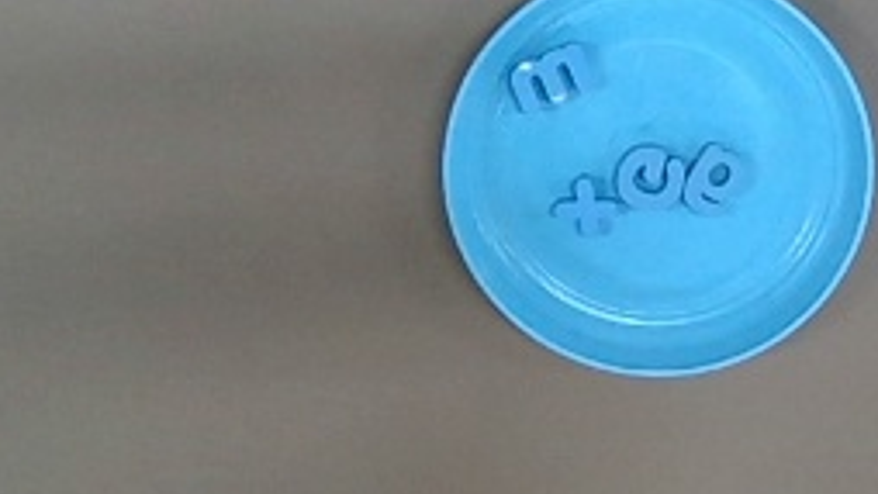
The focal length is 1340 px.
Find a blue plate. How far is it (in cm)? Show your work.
Position in the image: (661, 136)
Edge pixels: (444, 169), (872, 169)
Apparent size = 872 − 444 = 428 px
True size ≈ 19.7 cm
Distance from the camera = focal length × true size ÷ apparent size = 1340 × 19.7 ÷ 428 = 61.7 cm
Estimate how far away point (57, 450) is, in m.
0.677
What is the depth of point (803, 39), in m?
0.609
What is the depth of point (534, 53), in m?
0.622
